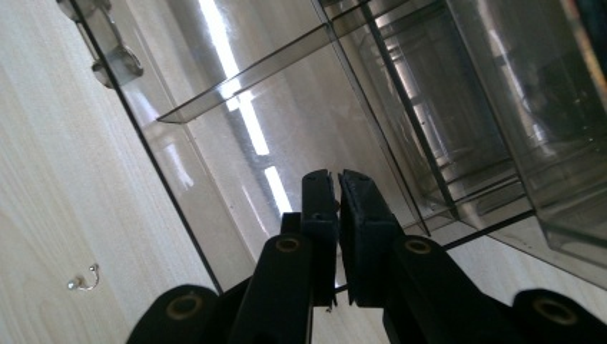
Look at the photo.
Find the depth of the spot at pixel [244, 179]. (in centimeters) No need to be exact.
15
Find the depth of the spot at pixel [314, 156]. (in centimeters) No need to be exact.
15
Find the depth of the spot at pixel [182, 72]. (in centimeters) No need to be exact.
15
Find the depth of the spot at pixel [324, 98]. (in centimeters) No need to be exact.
15
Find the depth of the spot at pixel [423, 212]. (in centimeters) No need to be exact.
15
